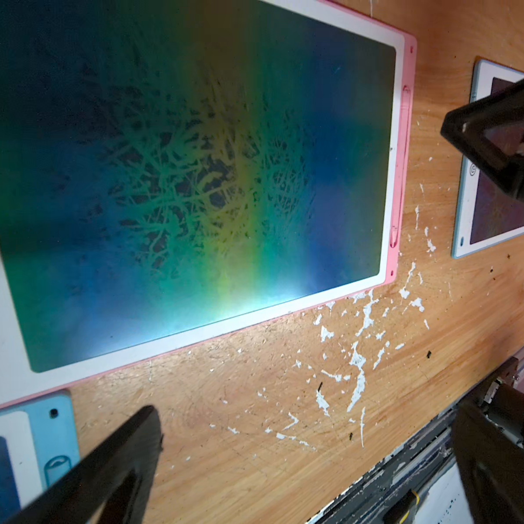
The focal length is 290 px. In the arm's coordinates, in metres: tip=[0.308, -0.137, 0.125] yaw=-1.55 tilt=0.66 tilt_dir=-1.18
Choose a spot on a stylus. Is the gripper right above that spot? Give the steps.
Stylus: at (401, 158)
Where the gripper would land: (204, 309)
Error right in the picture ≈ 0.171 m
Error up in the picture ≈ 0.085 m
Picture right, in the arm's axes = (cos(yaw), sin(yaw)) = (cos(-1.55), sin(-1.55)) = (0.021, -1.000)
Picture up, in the arm's axes = (-sin(yaw), cos(yaw)) = (1.000, 0.021)
Move = error right × picture right + error up × picture up = 0.171 × (0.021, -1.000) + 0.085 × (1.000, 0.021) = (0.089, -0.169) m
Goal = tip + move = (0.308, -0.137) + (0.089, -0.169) = (0.397, -0.306) m
Distance to move = √(0.089² + (-0.169)²) = 0.191 m
Lined up (within 0.02 m)? 0.191 ≥ 0.02, so no
